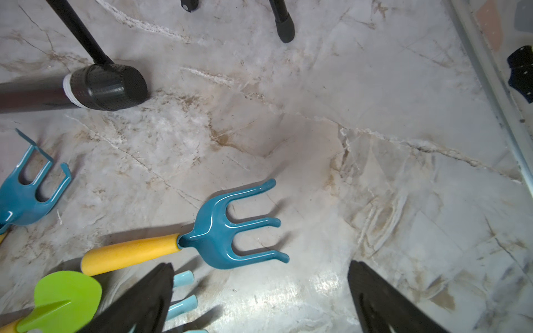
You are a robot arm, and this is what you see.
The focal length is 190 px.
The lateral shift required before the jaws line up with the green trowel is 9 in to the left.
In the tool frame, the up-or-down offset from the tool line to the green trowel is 5 in down.
